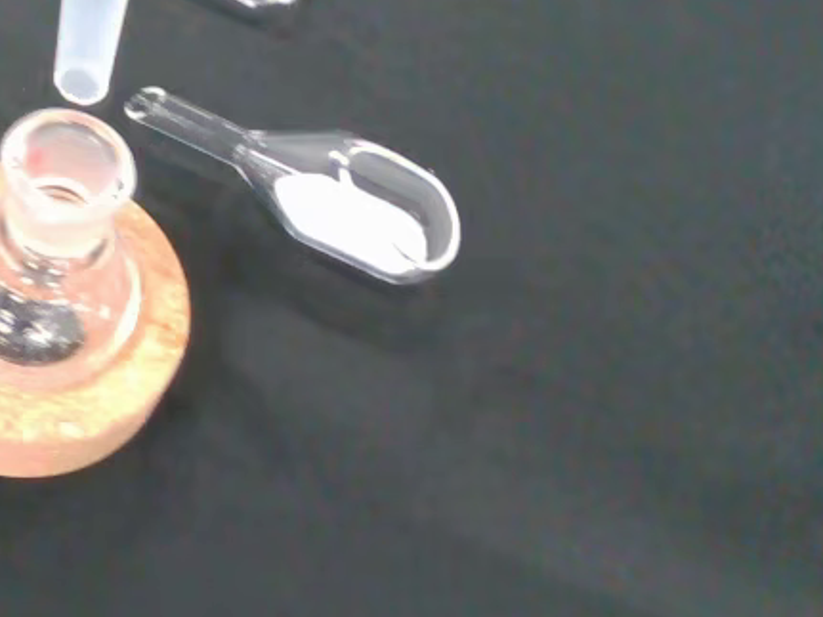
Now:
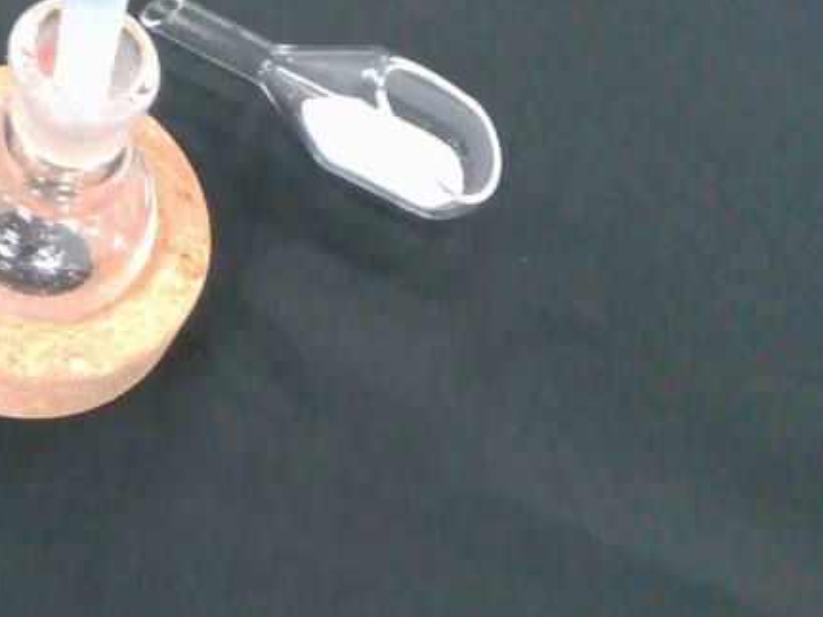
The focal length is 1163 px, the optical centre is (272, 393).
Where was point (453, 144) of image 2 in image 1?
[415, 215]
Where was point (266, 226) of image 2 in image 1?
[242, 293]
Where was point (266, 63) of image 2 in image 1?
[240, 148]
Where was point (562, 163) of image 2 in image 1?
[518, 227]
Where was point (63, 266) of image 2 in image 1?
[55, 338]
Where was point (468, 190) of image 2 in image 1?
[430, 256]
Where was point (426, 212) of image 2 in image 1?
[392, 278]
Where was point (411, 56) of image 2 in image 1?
[373, 136]
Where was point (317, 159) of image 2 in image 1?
[290, 232]
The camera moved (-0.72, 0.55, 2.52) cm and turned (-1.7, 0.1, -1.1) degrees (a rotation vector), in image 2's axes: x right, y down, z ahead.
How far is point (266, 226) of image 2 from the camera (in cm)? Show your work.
In image 1: (242, 293)
Lens distortion: small
With the camera's turn undone = (242, 293) rotated by (1.7, -0.1, 1.1) degrees = (242, 258)
Shift in y = 258 − 226 = 32 px
Pixels from centre = 258 − 393 = -135 px
Depth = (focal length × move down − pixels from centre × move ahead) ÷ shift = (1163 × 0.55 − (-135) × 2.52) ÷ 32 = (639.65 − (-340.2)) ÷ 32 = 979.85 ÷ 32 = 30.6 cm
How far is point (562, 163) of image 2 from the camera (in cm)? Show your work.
In image 1: (518, 227)
Lens distortion: small
With the camera's turn undone = (518, 227) rotated by (1.7, -0.1, 1.1) degrees = (521, 196)
Shift in x = 521 − 562 = -41 px
Pixels from centre = 521 − 272 = 249 px
Depth = (focal length × move right − pixels from centre × move ahead) ÷ shift = (1163 × (-0.72) − 249 × 2.52) ÷ (-41) = (-837.36 − 627.48) ÷ (-41) = -1464.84 ÷ (-41) = 35.7 cm
